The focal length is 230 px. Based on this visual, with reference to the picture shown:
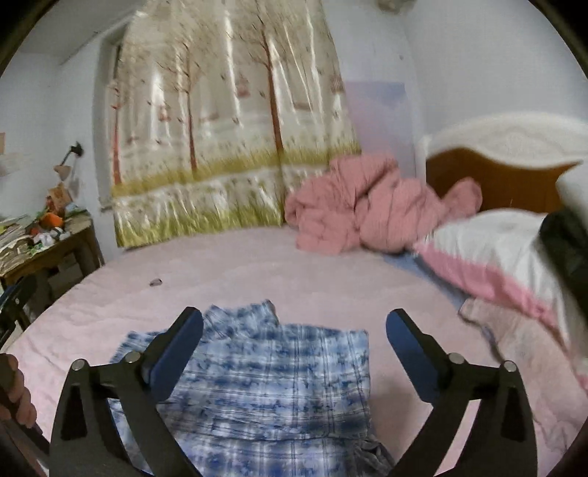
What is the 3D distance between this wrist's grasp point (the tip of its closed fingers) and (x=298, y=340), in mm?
378

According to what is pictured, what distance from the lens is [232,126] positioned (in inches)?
40.51

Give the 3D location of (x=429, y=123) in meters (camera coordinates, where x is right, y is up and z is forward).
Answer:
(0.803, 0.719, 1.017)

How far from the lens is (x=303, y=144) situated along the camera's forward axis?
1134 millimetres

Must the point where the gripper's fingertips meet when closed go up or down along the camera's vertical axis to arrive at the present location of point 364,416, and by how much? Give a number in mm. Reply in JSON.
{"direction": "down", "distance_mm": 225}

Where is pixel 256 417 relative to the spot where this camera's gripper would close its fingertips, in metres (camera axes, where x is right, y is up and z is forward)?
(-0.061, -0.248, 0.162)

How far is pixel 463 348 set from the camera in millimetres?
335

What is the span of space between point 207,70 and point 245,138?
0.533 m

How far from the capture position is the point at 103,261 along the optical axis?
1370 mm

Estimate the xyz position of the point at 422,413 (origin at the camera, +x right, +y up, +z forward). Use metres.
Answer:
(0.209, -0.272, 0.243)

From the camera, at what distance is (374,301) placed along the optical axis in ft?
1.850

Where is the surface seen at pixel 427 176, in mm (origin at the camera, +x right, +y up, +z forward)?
(768, 393, 1085)

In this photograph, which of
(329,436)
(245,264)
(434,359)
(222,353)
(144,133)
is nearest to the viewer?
(434,359)

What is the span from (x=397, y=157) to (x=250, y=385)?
132.5cm

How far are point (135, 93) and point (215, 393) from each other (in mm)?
1559

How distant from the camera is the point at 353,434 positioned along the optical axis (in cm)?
23.3

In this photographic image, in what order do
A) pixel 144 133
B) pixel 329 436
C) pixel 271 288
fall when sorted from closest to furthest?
pixel 329 436 → pixel 271 288 → pixel 144 133

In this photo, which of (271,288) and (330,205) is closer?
(271,288)

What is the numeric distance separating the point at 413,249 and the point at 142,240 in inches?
56.71

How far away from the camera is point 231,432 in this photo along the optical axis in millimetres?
261

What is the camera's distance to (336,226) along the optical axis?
913 millimetres

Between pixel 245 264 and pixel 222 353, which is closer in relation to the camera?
pixel 222 353

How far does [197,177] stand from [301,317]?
1048mm

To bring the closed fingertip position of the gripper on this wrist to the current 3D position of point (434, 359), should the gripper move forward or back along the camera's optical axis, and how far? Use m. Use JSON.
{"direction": "back", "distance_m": 0.064}

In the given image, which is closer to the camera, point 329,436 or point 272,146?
point 329,436

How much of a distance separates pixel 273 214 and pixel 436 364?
1.175m

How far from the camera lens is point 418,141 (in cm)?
110.8
